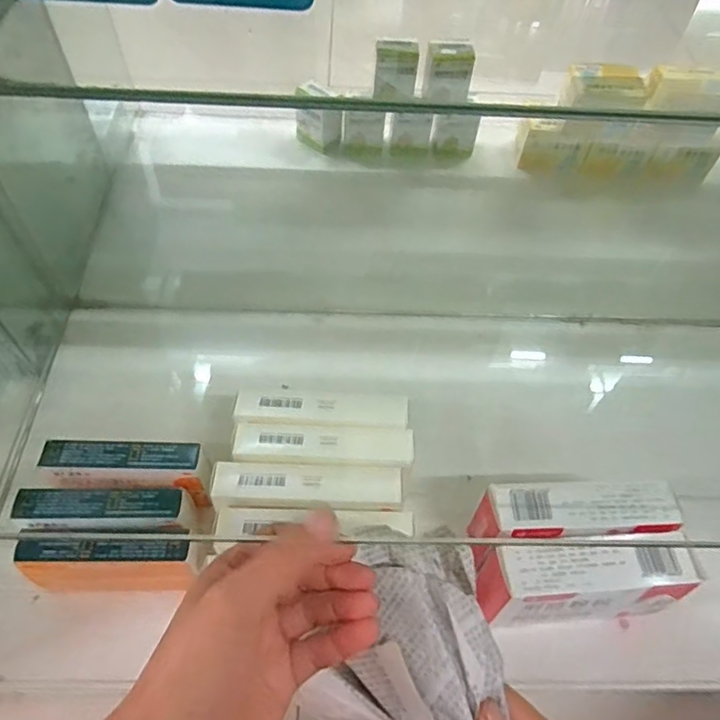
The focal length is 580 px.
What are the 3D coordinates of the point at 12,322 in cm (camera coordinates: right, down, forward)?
(-36.6, -4.0, 61.5)

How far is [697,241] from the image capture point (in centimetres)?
89.0

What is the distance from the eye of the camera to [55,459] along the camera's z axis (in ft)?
1.645

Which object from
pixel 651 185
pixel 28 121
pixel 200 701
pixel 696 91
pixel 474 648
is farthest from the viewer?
pixel 651 185

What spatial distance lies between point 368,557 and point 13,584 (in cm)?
38.7

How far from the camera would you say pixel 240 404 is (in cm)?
50.5

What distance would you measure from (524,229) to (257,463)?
63.4 centimetres

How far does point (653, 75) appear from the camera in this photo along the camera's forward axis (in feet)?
2.622

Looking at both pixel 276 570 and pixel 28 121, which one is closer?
pixel 276 570

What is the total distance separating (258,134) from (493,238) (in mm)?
405

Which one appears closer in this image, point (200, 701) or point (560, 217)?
point (200, 701)

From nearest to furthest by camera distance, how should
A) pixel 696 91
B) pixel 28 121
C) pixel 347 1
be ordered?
1. pixel 28 121
2. pixel 696 91
3. pixel 347 1

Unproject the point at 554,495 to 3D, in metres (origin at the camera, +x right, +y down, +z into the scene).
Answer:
(0.164, 0.114, 0.492)

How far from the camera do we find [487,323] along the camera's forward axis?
722 millimetres

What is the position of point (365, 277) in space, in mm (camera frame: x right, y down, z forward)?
(8, -132, 933)

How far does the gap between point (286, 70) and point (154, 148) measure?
0.500 metres

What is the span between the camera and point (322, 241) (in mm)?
907

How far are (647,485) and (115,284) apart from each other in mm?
729

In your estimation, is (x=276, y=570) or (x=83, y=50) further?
(x=83, y=50)

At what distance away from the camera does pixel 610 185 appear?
89.3 centimetres

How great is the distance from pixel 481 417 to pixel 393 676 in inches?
15.52

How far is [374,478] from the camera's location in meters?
0.477

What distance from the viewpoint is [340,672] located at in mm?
335
